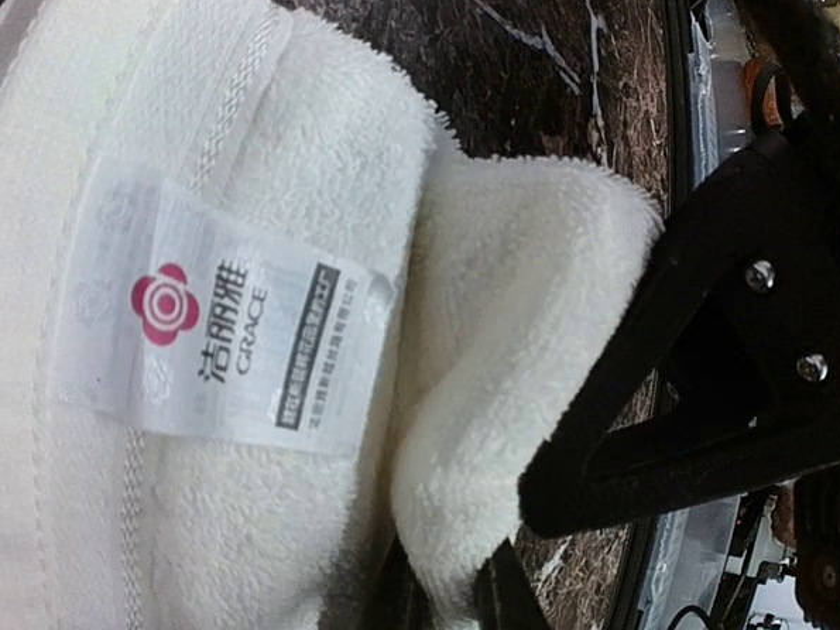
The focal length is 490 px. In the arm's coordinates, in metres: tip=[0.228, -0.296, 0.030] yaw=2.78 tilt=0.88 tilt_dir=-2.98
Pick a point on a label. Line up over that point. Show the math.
Label: pixel (205, 325)
Spot straight below the gripper: (397, 523)
Gap right in the image ≈ -0.041 m
Gap up in the image ≈ 0.050 m
Image right, in the arm's axes = (cos(yaw), sin(yaw)) = (cos(2.78), sin(2.78)) = (-0.935, 0.354)
Image up, in the arm's axes = (-sin(yaw), cos(yaw)) = (-0.354, -0.935)
Move = gap right × image right + gap up × image up = -0.041 × (-0.935, 0.354) + 0.050 × (-0.354, -0.935) = (0.021, -0.061) m
Target = tip + move = (0.228, -0.296) + (0.021, -0.061) = (0.249, -0.357) m
Distance to move = √(0.021² + (-0.061)²) = 0.065 m
Already lined up (within 0.02 m)? 0.065 ≥ 0.02, so no
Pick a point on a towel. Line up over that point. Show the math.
Towel: pixel (187, 120)
Spot straight below the gripper: (397, 523)
Gap right in the image ≈ -0.045 m
Gap up in the image ≈ 0.083 m
Image right, in the arm's axes = (cos(yaw), sin(yaw)) = (cos(2.78), sin(2.78)) = (-0.935, 0.354)
Image up, in the arm's axes = (-sin(yaw), cos(yaw)) = (-0.354, -0.935)
Move = gap right × image right + gap up × image up = -0.045 × (-0.935, 0.354) + 0.083 × (-0.354, -0.935) = (0.013, -0.094) m
Target = tip + move = (0.228, -0.296) + (0.013, -0.094) = (0.241, -0.390) m
Distance to move = √(0.013² + (-0.094)²) = 0.095 m
Already lined up (within 0.02 m)? 0.095 ≥ 0.02, so no
